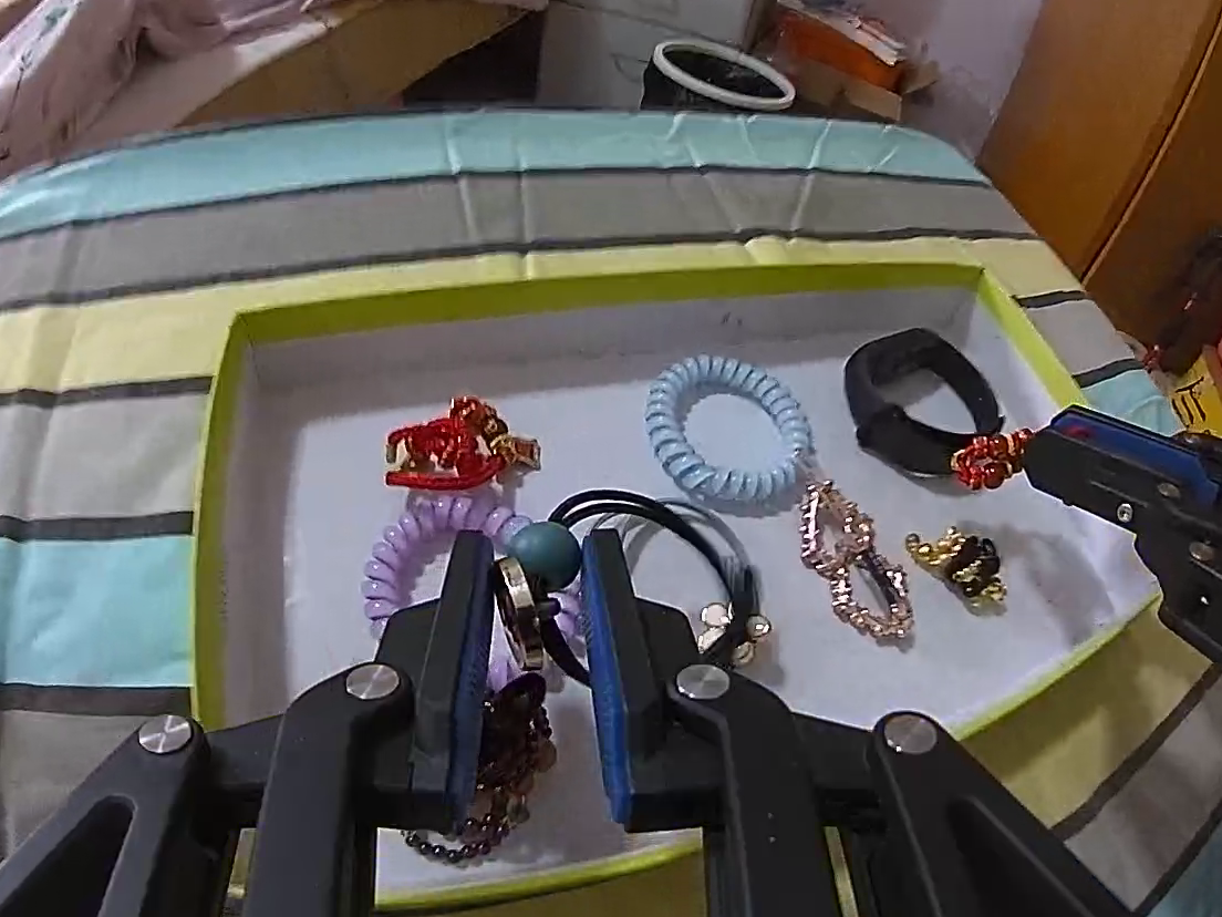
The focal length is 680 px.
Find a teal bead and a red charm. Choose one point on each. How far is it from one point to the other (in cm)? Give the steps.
Teal bead: pixel (546, 550), depth ≈ 11.9 cm
Red charm: pixel (466, 446), depth ≈ 17.0 cm
Difference across the image ≈ 2.4 cm
Depth difference = 17.0 - 11.9 = 5.1 cm
Total distance = √(difference across the image² + depth difference²) = √(2.4² + 5.1²) = 5.6 cm
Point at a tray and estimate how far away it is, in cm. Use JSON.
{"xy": [293, 496], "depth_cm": 17.7}
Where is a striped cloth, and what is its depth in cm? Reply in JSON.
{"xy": [4, 611], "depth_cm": 13.5}
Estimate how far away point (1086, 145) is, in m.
0.78
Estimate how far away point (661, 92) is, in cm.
101.0
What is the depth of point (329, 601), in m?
0.16
